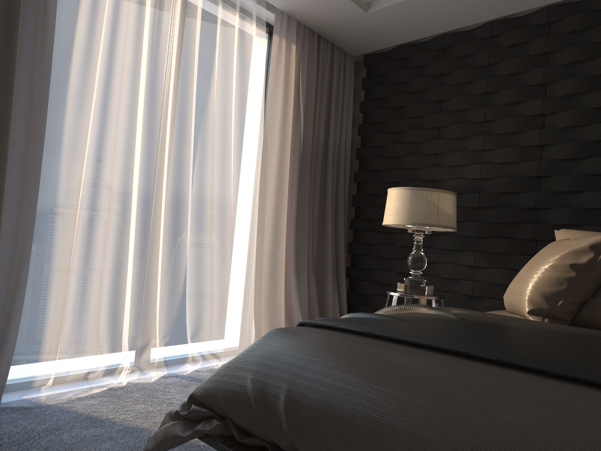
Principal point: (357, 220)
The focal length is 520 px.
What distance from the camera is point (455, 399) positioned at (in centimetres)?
111

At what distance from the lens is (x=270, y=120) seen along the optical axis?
12.0 feet

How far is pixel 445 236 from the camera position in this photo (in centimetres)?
366

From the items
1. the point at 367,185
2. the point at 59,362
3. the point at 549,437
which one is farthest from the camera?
the point at 367,185

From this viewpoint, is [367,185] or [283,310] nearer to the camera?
[283,310]

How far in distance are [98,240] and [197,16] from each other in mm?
1447

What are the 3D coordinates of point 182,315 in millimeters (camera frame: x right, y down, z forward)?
(-1043, 565, 3085)

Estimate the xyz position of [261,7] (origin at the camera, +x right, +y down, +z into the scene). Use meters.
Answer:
(-0.66, -1.48, 3.59)

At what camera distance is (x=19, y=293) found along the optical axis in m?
2.29

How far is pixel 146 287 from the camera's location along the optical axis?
9.52 ft

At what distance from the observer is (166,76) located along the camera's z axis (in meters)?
2.93

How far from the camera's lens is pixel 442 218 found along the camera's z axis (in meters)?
3.04

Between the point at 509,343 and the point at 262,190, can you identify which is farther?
the point at 262,190

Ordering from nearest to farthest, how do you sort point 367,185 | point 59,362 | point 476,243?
1. point 59,362
2. point 476,243
3. point 367,185

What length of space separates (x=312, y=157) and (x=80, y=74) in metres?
1.78

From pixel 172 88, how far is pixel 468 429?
103 inches

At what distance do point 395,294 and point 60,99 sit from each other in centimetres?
204

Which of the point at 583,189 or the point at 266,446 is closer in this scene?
the point at 266,446

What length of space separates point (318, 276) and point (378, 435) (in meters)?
2.97

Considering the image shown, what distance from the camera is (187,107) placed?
308 centimetres

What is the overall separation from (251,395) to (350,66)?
11.6 feet

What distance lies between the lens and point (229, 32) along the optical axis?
3.35 metres

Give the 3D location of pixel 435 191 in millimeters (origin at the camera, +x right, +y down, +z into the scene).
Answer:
(462, -172, 3040)
